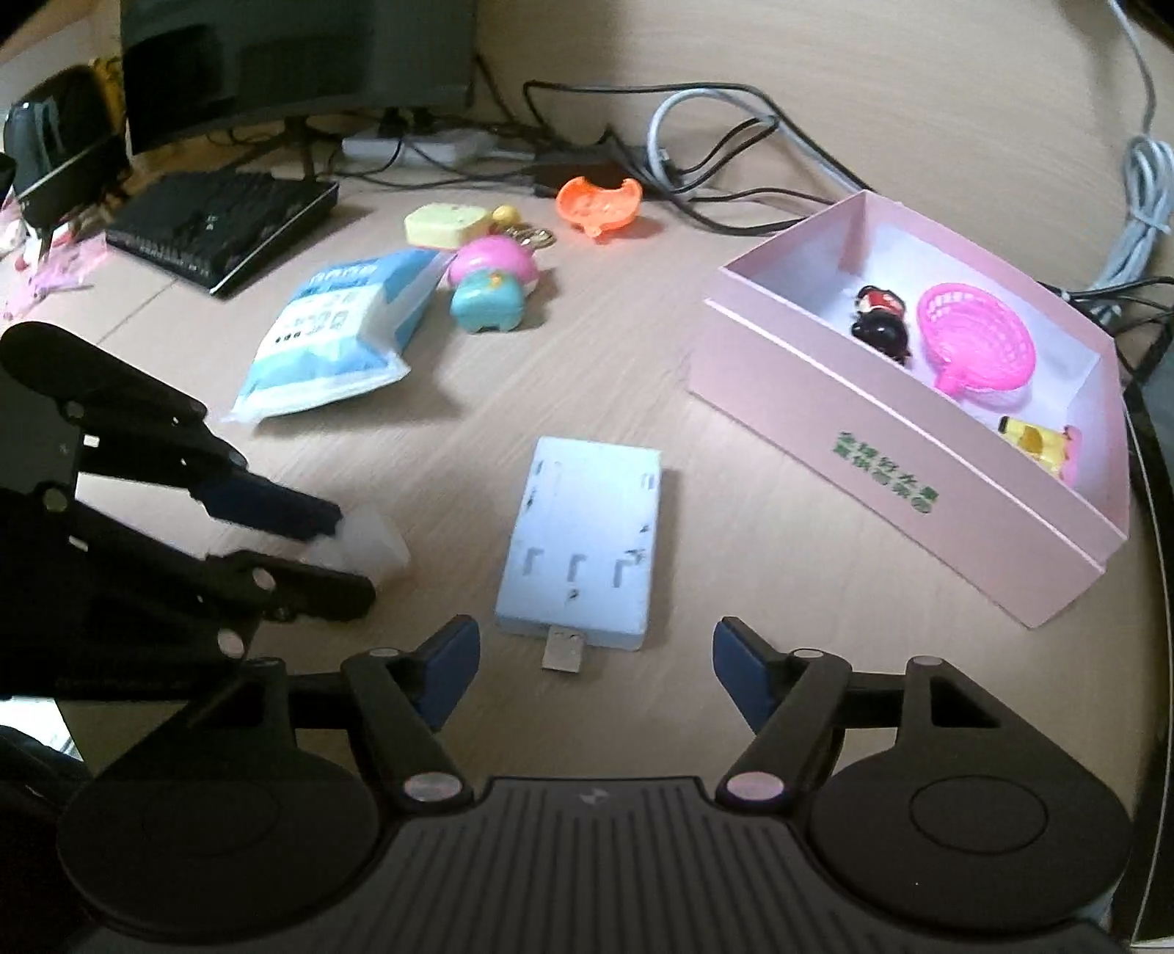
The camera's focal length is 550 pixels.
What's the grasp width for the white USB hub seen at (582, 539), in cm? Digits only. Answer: 4.9
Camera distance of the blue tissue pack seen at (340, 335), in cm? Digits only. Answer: 21.8
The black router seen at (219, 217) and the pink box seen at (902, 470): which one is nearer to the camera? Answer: pink box
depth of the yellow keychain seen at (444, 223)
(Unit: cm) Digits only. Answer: 32.1
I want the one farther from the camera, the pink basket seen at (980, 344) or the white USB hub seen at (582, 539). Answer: pink basket
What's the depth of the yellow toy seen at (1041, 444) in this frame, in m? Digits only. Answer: 0.190
